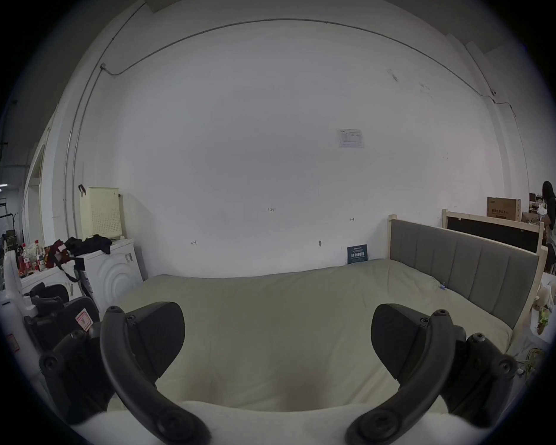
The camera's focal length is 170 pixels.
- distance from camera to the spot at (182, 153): 114.4 cm.
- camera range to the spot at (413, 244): 84.5 cm.
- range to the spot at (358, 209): 120.1 cm.
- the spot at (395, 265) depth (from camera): 96.1 cm.
